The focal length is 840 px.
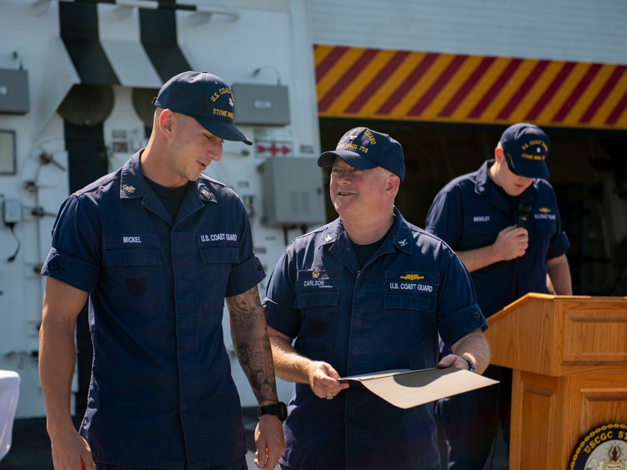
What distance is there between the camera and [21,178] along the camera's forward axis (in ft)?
21.3

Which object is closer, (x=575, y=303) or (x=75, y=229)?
(x=75, y=229)

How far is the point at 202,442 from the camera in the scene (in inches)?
98.9

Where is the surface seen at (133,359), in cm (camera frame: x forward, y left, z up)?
(247, 53, -37)

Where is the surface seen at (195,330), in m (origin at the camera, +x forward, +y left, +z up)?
(2.54, 0.36, -0.29)

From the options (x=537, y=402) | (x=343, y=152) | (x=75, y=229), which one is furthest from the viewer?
(x=537, y=402)

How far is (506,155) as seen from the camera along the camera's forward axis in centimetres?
420

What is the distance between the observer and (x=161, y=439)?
247 centimetres

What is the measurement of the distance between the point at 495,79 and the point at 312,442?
20.1ft

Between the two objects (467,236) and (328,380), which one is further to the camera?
(467,236)

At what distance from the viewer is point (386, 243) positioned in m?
2.94

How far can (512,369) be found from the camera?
386cm

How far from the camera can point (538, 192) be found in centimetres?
443

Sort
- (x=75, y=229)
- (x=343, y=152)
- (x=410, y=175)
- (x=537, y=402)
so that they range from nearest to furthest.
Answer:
(x=75, y=229) < (x=343, y=152) < (x=537, y=402) < (x=410, y=175)

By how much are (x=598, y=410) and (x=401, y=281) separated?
114 cm

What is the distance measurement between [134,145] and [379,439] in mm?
4606

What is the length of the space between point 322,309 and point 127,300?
2.41ft

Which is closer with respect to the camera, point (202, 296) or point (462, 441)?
point (202, 296)

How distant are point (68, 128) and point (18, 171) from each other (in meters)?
0.51

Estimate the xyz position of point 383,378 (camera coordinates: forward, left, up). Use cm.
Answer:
(252, -21, -43)

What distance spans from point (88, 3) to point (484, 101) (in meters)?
3.80

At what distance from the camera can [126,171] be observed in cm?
260

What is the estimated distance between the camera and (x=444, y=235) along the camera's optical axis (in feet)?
14.1
